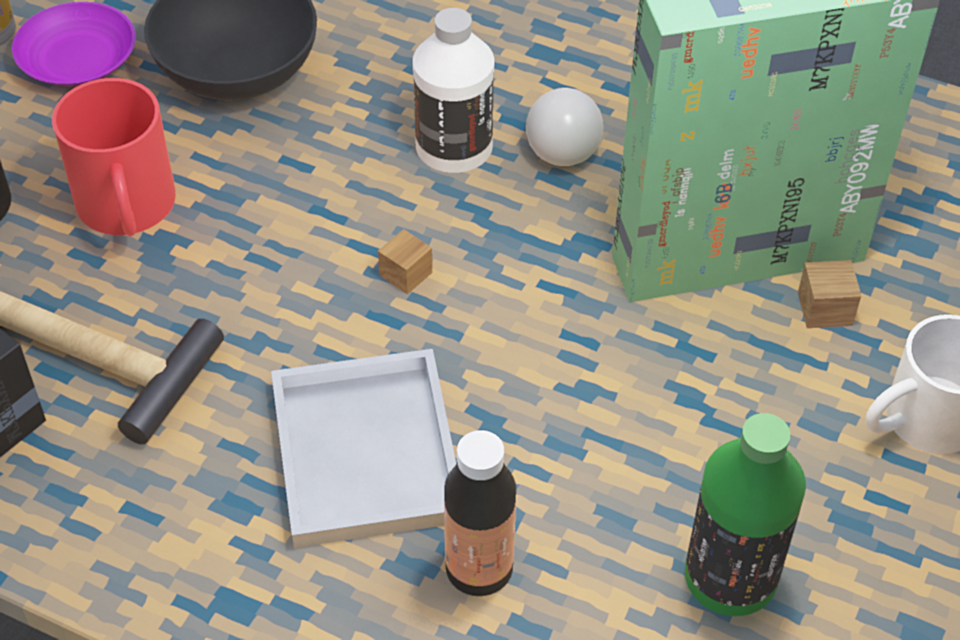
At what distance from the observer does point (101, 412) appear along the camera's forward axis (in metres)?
1.268

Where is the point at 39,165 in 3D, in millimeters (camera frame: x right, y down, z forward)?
(-384, -135, 1432)

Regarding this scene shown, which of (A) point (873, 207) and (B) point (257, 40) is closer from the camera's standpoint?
(A) point (873, 207)

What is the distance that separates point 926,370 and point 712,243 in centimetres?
19.3

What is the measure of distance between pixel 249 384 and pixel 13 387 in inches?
7.09

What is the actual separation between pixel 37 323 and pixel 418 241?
0.308 metres

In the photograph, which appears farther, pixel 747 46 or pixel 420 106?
pixel 420 106

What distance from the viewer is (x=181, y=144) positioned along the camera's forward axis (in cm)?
144.9

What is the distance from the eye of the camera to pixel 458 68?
134.8 centimetres

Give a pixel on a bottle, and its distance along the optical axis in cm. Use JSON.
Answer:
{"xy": [479, 517], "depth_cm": 108.8}

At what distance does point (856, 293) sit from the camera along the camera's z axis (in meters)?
1.298

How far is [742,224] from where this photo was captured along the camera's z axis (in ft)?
4.244

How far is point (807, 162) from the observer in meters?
1.254

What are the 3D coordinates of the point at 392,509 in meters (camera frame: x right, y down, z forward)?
(-0.064, 0.140, 1.211)

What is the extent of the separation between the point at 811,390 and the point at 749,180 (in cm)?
17.3

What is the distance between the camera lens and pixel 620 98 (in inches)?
58.64

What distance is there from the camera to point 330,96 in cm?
148.9

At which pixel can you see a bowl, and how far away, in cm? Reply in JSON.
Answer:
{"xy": [73, 43], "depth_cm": 152.5}

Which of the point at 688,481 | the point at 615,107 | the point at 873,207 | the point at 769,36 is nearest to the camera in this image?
the point at 769,36
